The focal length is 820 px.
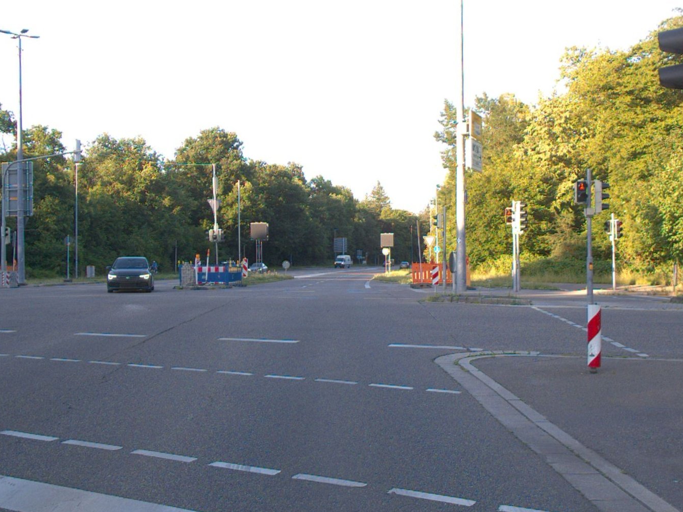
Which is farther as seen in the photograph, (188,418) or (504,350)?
(504,350)

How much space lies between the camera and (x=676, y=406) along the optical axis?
26.4 feet

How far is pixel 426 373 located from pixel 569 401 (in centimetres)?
216

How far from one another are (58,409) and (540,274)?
44205 millimetres

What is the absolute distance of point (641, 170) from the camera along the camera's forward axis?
51.6 meters

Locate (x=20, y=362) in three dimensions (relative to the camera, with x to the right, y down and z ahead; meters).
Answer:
(-4.45, 1.41, 11.42)

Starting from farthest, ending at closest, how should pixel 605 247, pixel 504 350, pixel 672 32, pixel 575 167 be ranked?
pixel 575 167 > pixel 605 247 > pixel 504 350 > pixel 672 32

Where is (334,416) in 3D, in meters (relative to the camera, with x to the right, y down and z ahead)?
(-0.06, 1.41, 7.64)

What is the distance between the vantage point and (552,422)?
24.5ft

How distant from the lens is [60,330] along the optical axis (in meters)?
16.4

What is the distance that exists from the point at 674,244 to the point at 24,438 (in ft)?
136

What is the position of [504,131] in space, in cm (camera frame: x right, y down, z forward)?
(1500, -1092, 7592)

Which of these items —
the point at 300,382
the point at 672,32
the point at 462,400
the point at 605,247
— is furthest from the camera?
the point at 605,247

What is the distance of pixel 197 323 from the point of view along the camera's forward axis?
17.3 metres

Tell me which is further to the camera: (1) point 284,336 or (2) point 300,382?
(1) point 284,336

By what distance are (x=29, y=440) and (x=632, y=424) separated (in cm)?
510

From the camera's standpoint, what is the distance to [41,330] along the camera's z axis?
16.2 metres

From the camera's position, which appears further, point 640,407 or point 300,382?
point 300,382

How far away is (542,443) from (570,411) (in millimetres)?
1389

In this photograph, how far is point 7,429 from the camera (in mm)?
7070

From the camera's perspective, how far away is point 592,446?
656cm

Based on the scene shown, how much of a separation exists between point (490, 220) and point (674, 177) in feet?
61.1

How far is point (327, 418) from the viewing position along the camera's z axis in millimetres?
7603
